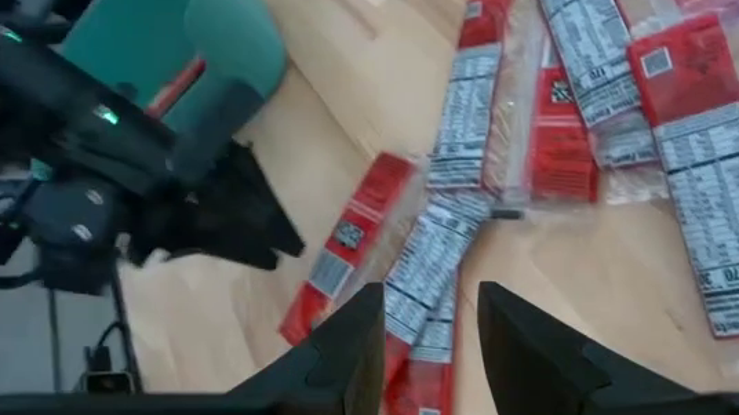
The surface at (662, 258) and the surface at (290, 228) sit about 22.0 cm from each other.
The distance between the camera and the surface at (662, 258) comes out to 22.9 cm.
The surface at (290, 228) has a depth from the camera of 29.7 cm.
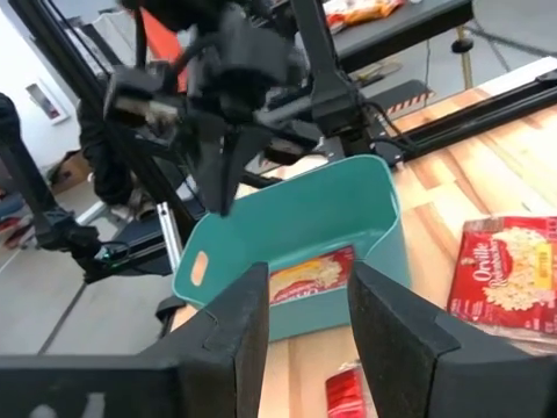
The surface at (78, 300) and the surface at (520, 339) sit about 280.1 cm from each other.
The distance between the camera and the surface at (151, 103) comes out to 28.6 cm.
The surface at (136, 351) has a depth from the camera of 187.1 cm.
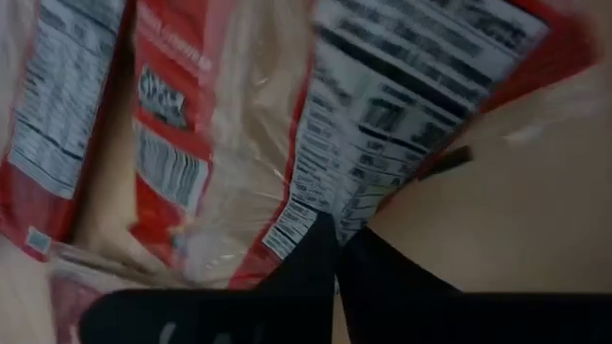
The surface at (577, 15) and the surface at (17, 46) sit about 23.1 cm from each other.
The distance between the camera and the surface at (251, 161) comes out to 12.9 cm.
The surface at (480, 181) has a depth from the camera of 12.1 cm.
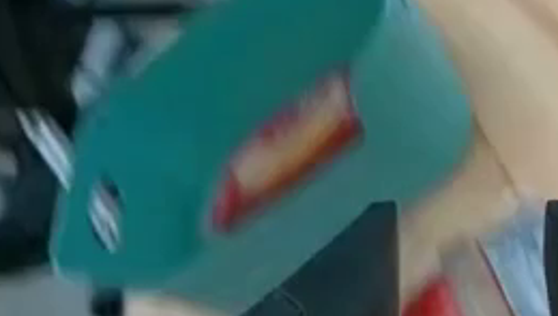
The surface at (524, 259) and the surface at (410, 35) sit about 14.2 cm from each other.
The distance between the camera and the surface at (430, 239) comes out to 41.6 cm.
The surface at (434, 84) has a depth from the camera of 40.6 cm.
